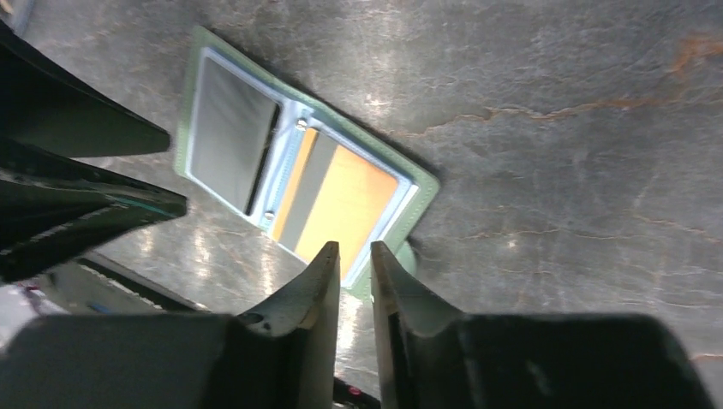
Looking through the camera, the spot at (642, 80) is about 0.132 meters away.
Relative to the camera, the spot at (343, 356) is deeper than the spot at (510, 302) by 0.084 meters.
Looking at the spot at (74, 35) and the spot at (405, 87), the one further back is the spot at (74, 35).
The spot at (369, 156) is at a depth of 0.186 meters.
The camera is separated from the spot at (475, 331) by 0.033 meters.
